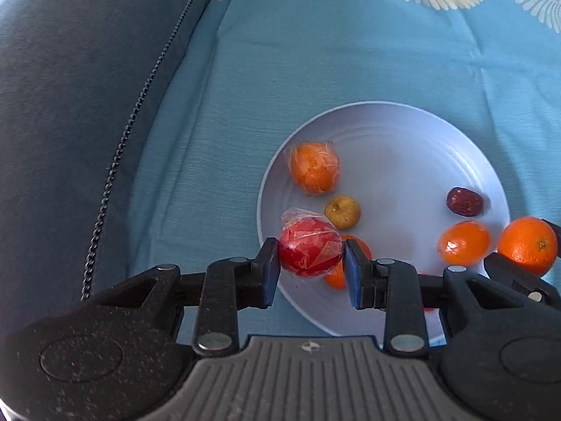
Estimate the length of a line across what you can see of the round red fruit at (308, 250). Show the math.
Physical size ≈ 3.1 cm
Endpoints: (304, 277), (316, 212)
Size in the image = √((316 - 304)² + (277 - 212)²) = 66 px
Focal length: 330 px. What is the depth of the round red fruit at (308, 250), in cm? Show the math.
Distance = focal length · physical size / size in the image = 330 · 3.1 / 66 = 15.5 cm
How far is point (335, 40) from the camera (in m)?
0.349
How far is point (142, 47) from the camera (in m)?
0.256
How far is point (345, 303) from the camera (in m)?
0.217
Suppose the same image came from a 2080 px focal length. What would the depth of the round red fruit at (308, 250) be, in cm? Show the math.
Distance = focal length · physical size / size in the image = 2080 · 3.1 / 66 = 97.7 cm
